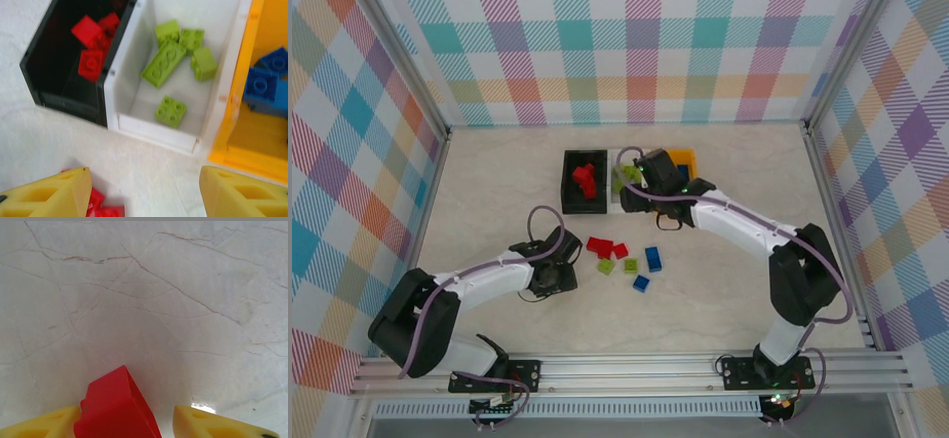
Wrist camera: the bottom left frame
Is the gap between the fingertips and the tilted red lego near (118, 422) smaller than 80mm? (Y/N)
Y

